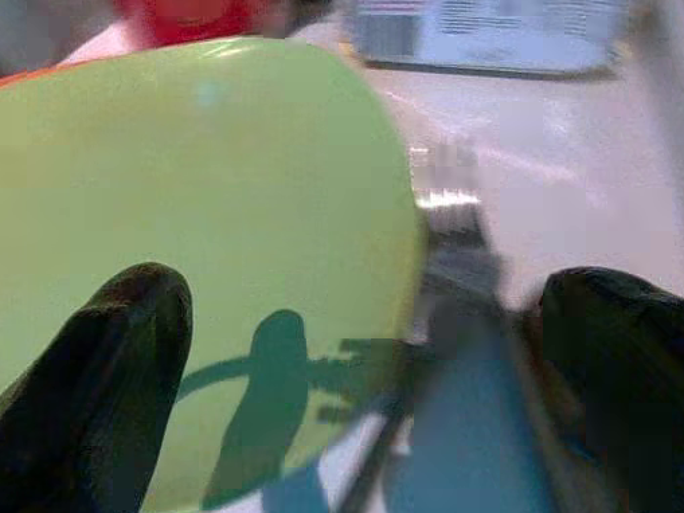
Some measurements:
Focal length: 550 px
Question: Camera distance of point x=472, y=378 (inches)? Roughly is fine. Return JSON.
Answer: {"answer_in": 7}

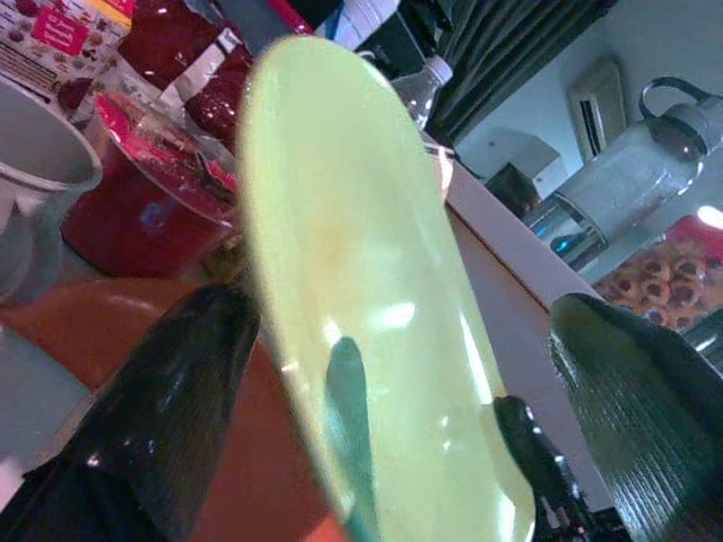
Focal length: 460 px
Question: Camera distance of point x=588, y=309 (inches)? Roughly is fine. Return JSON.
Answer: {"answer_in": 3}

